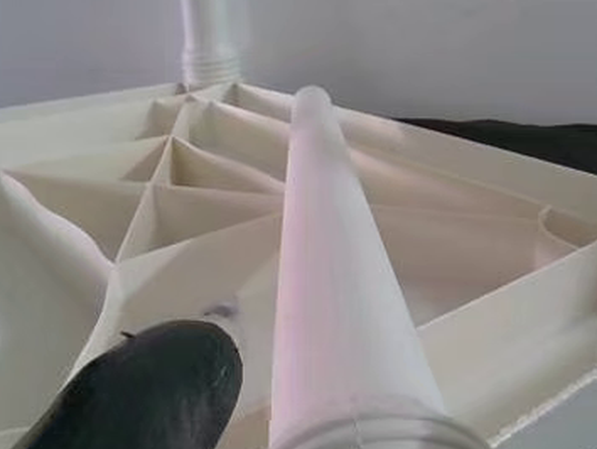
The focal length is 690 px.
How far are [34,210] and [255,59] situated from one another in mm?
330

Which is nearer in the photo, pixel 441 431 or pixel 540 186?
pixel 441 431

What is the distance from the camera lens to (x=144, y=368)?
81 millimetres

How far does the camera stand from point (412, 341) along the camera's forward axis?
139mm

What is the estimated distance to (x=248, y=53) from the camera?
0.650 m

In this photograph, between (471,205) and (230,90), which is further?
(230,90)

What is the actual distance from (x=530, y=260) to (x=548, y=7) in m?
0.362

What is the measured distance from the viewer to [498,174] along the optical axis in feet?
1.235

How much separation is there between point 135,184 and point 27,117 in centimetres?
20.0

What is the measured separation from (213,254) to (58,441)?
0.241m

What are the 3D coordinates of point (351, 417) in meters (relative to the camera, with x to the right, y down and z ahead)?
(0.008, 0.028, 0.098)

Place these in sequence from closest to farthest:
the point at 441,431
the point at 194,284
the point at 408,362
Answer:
the point at 441,431 < the point at 408,362 < the point at 194,284

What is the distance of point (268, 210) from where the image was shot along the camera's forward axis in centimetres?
34.5

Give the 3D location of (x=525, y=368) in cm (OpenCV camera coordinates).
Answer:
(8.9, 5.6, 25.4)

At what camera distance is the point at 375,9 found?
611mm

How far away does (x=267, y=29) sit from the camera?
64.1 centimetres

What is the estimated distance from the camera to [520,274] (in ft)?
0.967

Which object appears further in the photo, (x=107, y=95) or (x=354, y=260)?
(x=107, y=95)

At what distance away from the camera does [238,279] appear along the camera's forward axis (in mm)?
315

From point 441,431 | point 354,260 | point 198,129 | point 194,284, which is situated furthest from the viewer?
point 198,129

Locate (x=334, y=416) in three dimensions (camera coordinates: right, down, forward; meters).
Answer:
(0.005, 0.029, 0.101)

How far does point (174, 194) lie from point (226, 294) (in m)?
0.081

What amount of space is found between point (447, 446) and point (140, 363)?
43 mm
